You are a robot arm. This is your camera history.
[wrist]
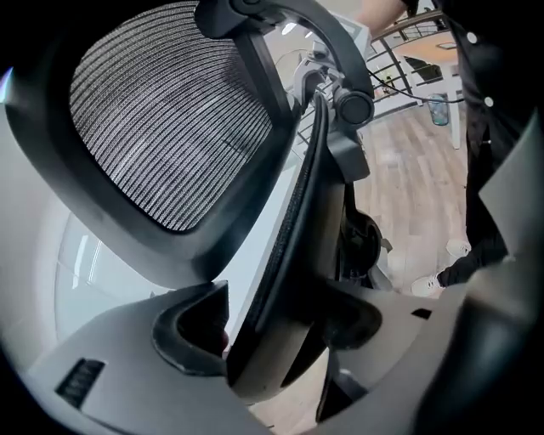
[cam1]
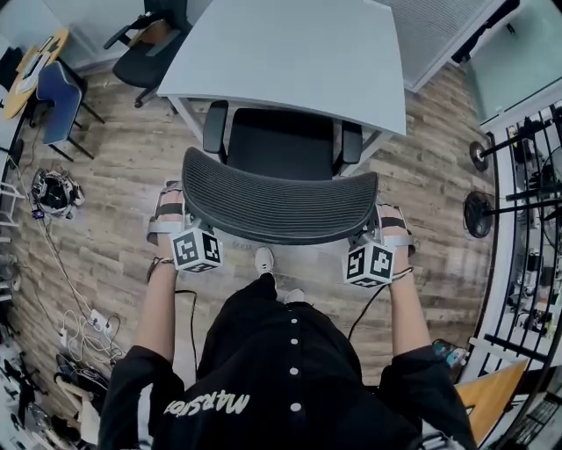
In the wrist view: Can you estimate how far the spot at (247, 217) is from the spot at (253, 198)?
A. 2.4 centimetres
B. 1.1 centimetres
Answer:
A
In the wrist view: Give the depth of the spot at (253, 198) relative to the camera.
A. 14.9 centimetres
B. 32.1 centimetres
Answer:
A
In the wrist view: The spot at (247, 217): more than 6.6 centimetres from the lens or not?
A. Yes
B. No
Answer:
A
